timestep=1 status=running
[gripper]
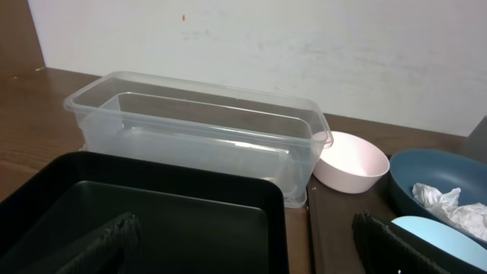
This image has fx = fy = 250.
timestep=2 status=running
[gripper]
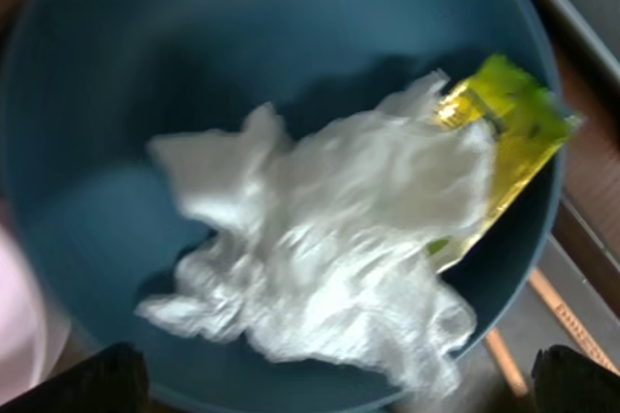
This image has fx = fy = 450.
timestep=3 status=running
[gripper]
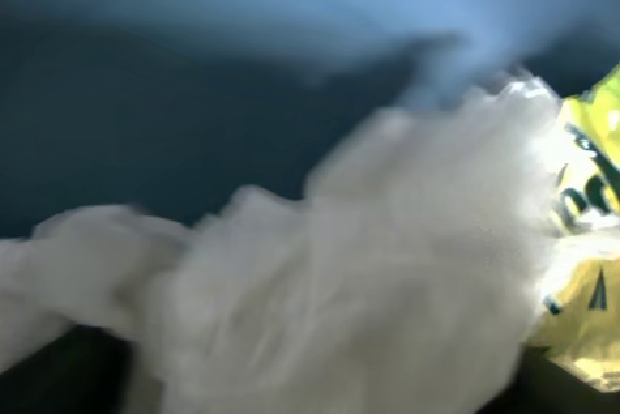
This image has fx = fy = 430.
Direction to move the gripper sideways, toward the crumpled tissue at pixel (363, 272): right.
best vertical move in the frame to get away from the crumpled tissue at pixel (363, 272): down
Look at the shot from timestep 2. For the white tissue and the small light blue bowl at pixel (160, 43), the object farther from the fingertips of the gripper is the small light blue bowl.
